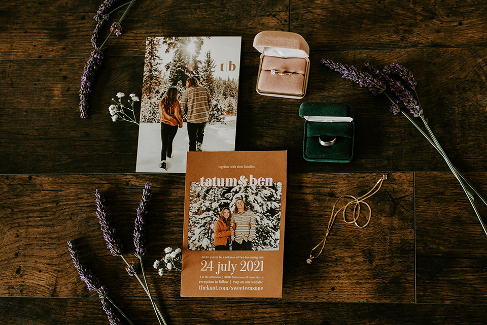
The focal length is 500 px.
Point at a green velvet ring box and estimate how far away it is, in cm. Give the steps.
Position in the image: (328, 131)
Opposite edges: (322, 102), (334, 162)
Apparent span = √((334 − 322)² + (162 − 102)²) = 61 px
Physical span ≈ 7.1 cm
Depth = focal length × physical span / apparent span = 500 × 7.1 / 61 = 58.2 cm
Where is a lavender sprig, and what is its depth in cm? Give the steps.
Position in the image: (141, 223)
Opposite edges: (137, 257), (146, 184)
Apparent span = √((146 − 137)² + (257 − 184)²) = 74 px
Physical span ≈ 8.8 cm
Depth = focal length × physical span / apparent span = 500 × 8.8 / 74 = 59.5 cm
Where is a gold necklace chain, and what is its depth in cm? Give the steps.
Position in the image: (344, 209)
Opposite edges: (306, 261), (386, 174)
Apparent span = √((386 − 306)² + (261 − 174)²) = 118 px
Physical span ≈ 13.9 cm
Depth = focal length × physical span / apparent span = 500 × 13.9 / 118 = 58.9 cm
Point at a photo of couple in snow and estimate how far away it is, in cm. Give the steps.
Position in the image: (187, 99)
Opposite edges: (162, 171), (209, 37)
Apparent span = √((209 − 162)² + (171 − 37)²) = 142 px
Physical span ≈ 17.8 cm
Depth = focal length × physical span / apparent span = 500 × 17.8 / 142 = 62.7 cm
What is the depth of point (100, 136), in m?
0.629
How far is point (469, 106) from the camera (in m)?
0.594
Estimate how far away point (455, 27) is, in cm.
61.3
